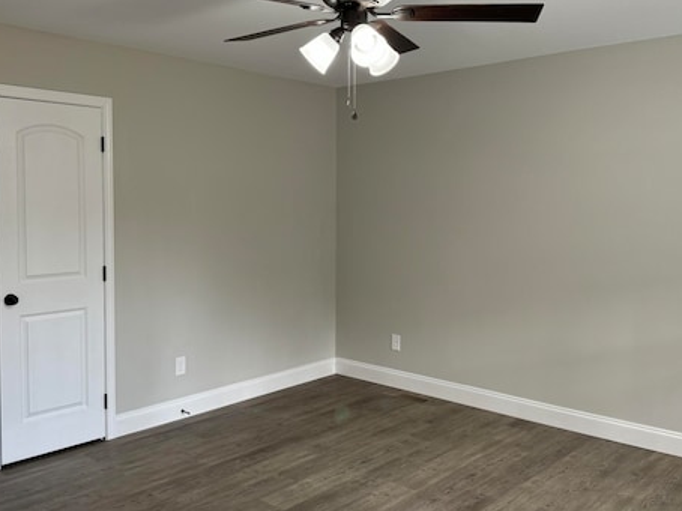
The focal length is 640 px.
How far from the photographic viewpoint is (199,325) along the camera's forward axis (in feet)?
15.0

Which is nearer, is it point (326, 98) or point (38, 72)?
point (38, 72)

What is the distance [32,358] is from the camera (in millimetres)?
3730

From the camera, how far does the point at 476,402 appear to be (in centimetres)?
467

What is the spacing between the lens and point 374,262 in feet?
17.3

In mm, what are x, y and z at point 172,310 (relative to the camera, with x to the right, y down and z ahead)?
(-1149, 370, 4401)

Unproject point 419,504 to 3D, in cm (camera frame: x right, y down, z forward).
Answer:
(39, 123, 322)

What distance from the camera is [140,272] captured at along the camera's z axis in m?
4.20

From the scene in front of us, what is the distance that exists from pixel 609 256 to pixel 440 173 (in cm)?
137

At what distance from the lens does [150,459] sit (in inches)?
149

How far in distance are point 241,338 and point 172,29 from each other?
2.30m

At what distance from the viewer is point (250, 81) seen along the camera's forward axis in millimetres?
4743

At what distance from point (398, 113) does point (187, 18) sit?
210 centimetres

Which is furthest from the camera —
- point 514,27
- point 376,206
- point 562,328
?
point 376,206

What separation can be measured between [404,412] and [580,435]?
117 centimetres

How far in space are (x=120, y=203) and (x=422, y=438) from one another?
242cm

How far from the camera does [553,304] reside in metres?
4.25

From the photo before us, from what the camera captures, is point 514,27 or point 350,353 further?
point 350,353

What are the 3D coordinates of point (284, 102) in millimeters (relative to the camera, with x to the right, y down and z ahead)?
(-445, -1208, 5020)

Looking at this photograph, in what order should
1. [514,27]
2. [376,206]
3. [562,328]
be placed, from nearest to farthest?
[514,27] < [562,328] < [376,206]

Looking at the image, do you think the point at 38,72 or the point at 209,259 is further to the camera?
the point at 209,259

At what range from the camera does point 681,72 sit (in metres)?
3.63

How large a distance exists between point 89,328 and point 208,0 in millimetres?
2115
